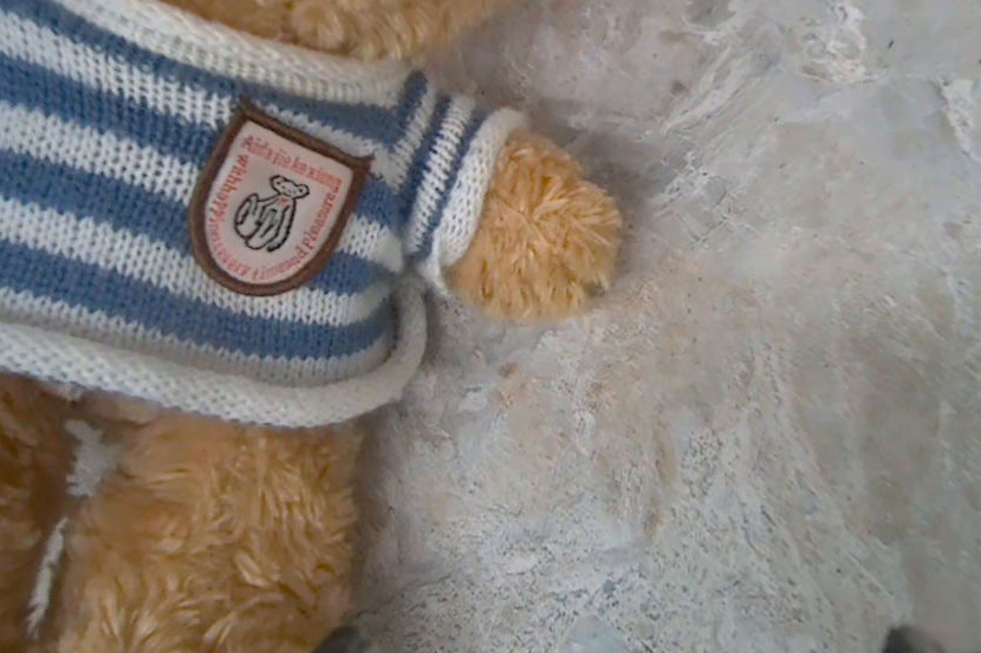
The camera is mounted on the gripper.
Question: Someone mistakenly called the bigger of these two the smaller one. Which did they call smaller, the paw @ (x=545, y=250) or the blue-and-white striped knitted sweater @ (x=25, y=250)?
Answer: the blue-and-white striped knitted sweater

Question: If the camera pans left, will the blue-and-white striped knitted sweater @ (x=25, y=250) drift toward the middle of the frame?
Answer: yes

